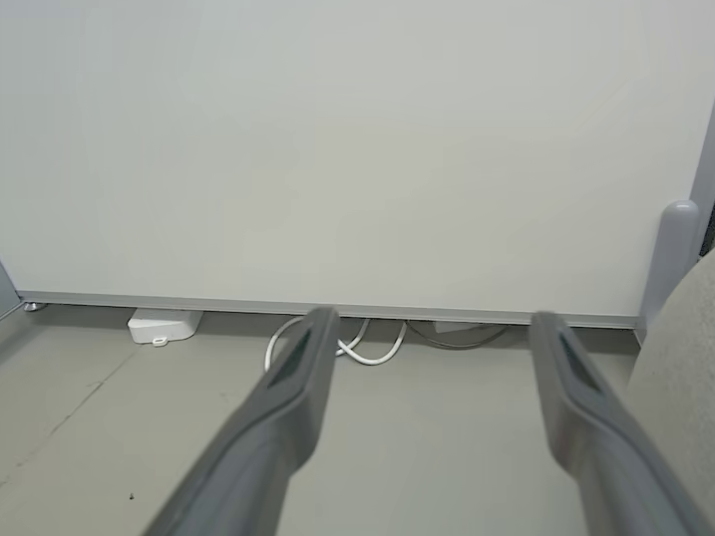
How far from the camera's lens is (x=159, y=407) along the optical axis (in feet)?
2.244

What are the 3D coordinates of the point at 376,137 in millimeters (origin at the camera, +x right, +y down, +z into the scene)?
(22, -148, 570)

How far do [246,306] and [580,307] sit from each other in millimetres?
475

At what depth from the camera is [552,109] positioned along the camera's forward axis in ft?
1.650

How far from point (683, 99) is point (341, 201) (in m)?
0.398

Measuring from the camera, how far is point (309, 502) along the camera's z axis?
52.4 cm

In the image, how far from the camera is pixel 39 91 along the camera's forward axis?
65.0 centimetres

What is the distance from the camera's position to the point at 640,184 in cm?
51.5

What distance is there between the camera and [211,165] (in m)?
0.643

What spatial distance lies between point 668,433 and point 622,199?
35.3 centimetres

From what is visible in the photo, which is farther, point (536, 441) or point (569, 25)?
point (536, 441)

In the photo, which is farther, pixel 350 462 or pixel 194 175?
pixel 194 175

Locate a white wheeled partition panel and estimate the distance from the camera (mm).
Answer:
(283, 115), 586 mm

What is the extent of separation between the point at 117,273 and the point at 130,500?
13.51 inches

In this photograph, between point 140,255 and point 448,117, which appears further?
point 140,255

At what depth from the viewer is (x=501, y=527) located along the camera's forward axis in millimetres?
462

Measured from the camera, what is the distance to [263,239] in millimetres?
681

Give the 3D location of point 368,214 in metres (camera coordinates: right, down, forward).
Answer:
(0.014, -0.066, 0.622)
